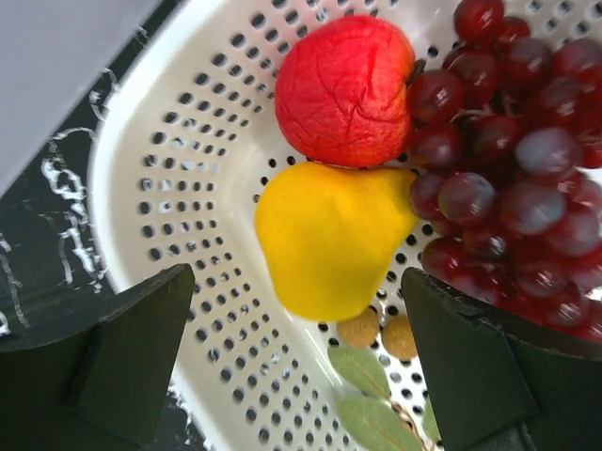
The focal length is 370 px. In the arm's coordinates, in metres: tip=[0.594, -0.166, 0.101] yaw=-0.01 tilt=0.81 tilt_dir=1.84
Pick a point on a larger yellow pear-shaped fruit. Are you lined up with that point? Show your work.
Larger yellow pear-shaped fruit: at (331, 225)
Spot straight below the gripper: (310, 267)
Gap right in the picture ≈ 0.010 m
Gap up in the picture ≈ 0.020 m
Picture right, in the arm's axes = (cos(yaw), sin(yaw)) = (cos(-0.01), sin(-0.01)) = (1.000, -0.010)
Picture up, in the arm's axes = (-sin(yaw), cos(yaw)) = (0.010, 1.000)
Move = gap right × picture right + gap up × picture up = 0.010 × (1.000, -0.010) + 0.020 × (0.010, 1.000) = (0.010, 0.020) m
Goal = tip + move = (0.594, -0.166) + (0.010, 0.020) = (0.604, -0.146) m
Distance to move = √(0.010² + 0.020²) = 0.022 m
Lined up (within 0.02 m)? 0.022 ≥ 0.02, so no
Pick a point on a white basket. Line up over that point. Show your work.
White basket: at (191, 147)
Spot straight below the gripper: (310, 267)
Gap right in the picture ≈ -0.070 m
Gap up in the picture ≈ 0.057 m
Picture right, in the arm's axes = (cos(yaw), sin(yaw)) = (cos(-0.01), sin(-0.01)) = (1.000, -0.010)
Picture up, in the arm's axes = (-sin(yaw), cos(yaw)) = (0.010, 1.000)
Move = gap right × picture right + gap up × picture up = -0.070 × (1.000, -0.010) + 0.057 × (0.010, 1.000) = (-0.069, 0.058) m
Goal = tip + move = (0.594, -0.166) + (-0.069, 0.058) = (0.525, -0.108) m
Distance to move = √((-0.069)² + 0.058²) = 0.090 m
Already lined up (within 0.02 m)? 0.090 ≥ 0.02, so no
